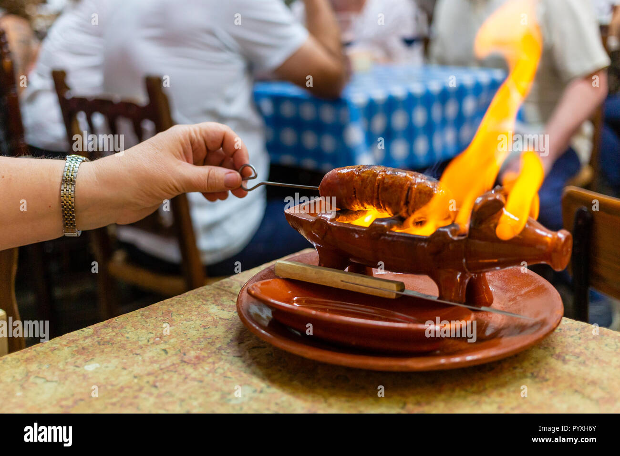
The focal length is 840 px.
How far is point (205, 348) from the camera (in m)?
0.65
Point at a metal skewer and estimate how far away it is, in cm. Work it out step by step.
Pixel: (268, 181)
Opposite edges: (239, 173), (317, 189)
Span in pixels = √((317 − 239)² + (189 − 173)²) = 80 px
Actual span ≈ 7.0 cm
Depth = focal length × actual span ÷ span in pixels = 840 × 7.0 ÷ 80 = 73.5 cm
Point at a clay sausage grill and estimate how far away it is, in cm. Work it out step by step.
Pixel: (416, 250)
Opposite edges: (284, 210), (567, 262)
Span in pixels = √((567 − 284)² + (262 − 210)²) = 288 px
Actual span ≈ 21.8 cm
Depth = focal length × actual span ÷ span in pixels = 840 × 21.8 ÷ 288 = 63.6 cm
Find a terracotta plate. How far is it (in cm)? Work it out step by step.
Pixel: (408, 336)
Opposite edges: (242, 319), (557, 324)
Span in pixels = √((557 − 242)² + (324 − 319)²) = 315 px
Actual span ≈ 22.7 cm
Depth = focal length × actual span ÷ span in pixels = 840 × 22.7 ÷ 315 = 60.5 cm
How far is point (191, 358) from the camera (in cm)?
63.2
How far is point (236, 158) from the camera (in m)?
0.85
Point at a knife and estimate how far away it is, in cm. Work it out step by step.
Pixel: (366, 284)
Opposite edges: (274, 267), (535, 319)
Span in pixels = √((535 − 274)² + (319 − 267)²) = 266 px
Actual span ≈ 20.6 cm
Depth = focal length × actual span ÷ span in pixels = 840 × 20.6 ÷ 266 = 65.1 cm
